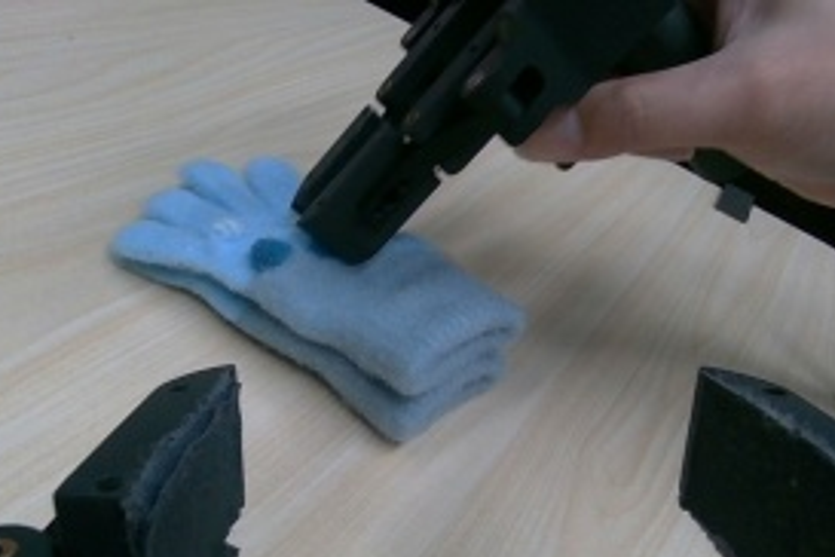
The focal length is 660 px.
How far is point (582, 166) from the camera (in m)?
0.39
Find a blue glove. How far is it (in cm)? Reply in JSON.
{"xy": [389, 322], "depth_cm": 19.3}
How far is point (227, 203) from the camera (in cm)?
22.8
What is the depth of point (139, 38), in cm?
34.6
